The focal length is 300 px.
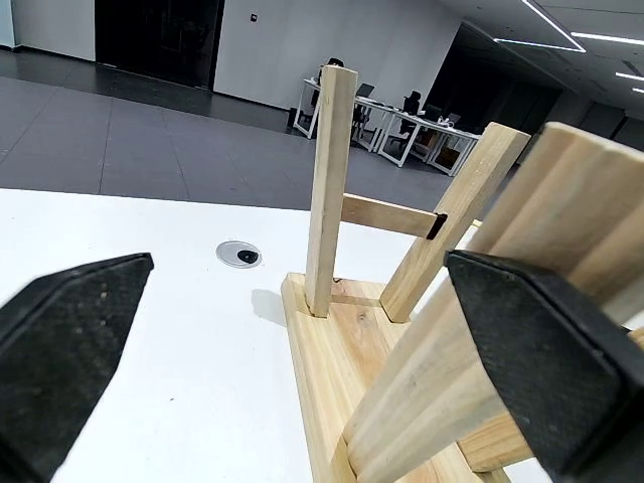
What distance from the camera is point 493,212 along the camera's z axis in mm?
94

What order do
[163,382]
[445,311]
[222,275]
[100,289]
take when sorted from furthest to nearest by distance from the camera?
[222,275], [163,382], [445,311], [100,289]

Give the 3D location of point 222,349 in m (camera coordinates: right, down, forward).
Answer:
(-0.087, 0.084, 0.272)

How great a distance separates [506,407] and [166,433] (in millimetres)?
214

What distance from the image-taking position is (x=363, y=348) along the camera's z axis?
11.81 inches

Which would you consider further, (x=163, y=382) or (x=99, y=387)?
(x=163, y=382)

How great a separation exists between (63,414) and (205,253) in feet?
1.092

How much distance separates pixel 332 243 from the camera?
281mm

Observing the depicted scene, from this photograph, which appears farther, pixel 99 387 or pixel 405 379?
pixel 405 379

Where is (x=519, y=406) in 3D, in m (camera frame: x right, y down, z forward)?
(0.043, 0.033, 0.066)

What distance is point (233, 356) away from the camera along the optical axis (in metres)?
0.269

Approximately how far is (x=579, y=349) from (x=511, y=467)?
0.297m

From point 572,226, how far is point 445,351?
0.222 feet

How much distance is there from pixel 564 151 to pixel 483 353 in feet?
0.184

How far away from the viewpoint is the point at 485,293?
0.077 meters

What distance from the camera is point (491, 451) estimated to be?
0.226 metres

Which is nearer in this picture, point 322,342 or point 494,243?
point 494,243

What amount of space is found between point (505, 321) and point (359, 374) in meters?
0.221

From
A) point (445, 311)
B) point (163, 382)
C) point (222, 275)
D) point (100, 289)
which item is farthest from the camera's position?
point (222, 275)

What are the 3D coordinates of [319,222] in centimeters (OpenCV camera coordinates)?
(-0.1, -2.9, 27.3)

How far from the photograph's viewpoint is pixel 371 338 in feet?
1.033

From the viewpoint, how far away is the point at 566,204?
79mm

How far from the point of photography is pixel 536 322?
61 mm
